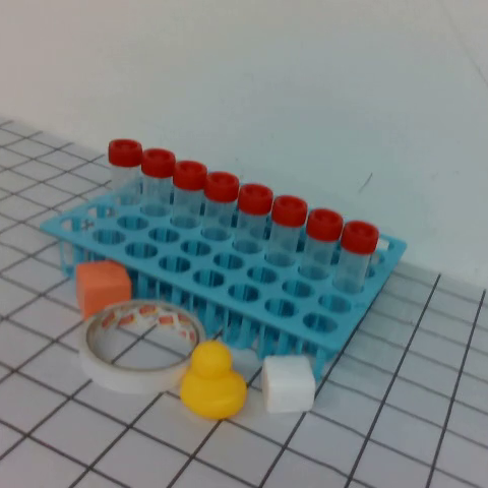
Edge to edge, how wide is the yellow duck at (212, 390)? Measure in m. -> Something like 0.041 m.
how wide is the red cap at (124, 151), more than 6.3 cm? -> No
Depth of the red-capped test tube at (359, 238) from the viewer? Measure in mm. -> I'd say 446 mm.
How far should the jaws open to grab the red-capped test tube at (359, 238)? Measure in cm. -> I'd estimate 2.1 cm.
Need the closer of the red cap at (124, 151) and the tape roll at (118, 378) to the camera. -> The tape roll is closest.
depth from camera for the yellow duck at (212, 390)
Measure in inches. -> I'd estimate 15.8 in.
